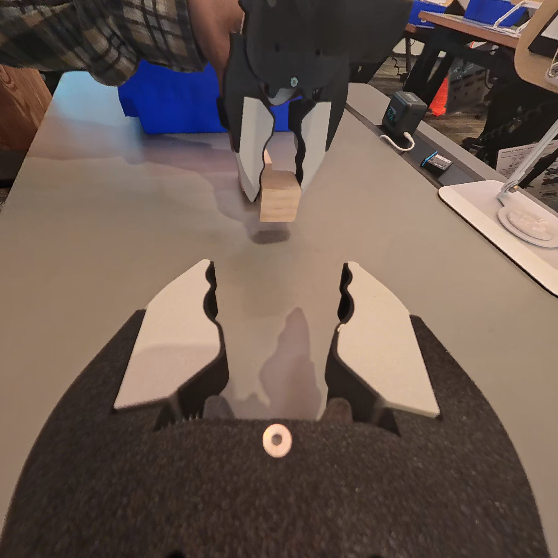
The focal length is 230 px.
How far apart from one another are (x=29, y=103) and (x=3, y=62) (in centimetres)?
47.0

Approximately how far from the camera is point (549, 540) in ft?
0.48

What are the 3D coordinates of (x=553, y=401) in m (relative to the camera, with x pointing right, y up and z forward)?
(0.234, -0.105, 0.199)

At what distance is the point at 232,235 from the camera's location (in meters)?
0.27

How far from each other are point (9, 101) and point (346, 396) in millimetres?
847

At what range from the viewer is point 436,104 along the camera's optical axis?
2.89 m

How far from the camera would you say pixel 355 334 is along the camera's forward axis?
3.14 inches

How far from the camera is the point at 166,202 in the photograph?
0.29 metres

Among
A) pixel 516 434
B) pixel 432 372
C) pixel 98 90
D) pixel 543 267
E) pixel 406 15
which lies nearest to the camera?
pixel 432 372

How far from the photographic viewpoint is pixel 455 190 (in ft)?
1.25

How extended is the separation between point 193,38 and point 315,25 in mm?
162

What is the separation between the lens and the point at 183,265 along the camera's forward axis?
0.778ft

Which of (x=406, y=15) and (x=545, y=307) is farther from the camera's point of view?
(x=545, y=307)

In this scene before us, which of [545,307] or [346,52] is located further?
[545,307]

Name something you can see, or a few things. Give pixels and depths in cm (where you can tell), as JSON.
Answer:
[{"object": "white cable", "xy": [410, 139]}, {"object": "blue bin", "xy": [172, 103], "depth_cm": 35.0}, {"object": "grey table", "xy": [120, 241], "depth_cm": 24.5}]

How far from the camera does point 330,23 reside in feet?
0.32

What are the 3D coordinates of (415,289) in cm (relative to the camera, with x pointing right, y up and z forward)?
(14.9, -1.1, 25.5)

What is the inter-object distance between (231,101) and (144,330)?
0.18m
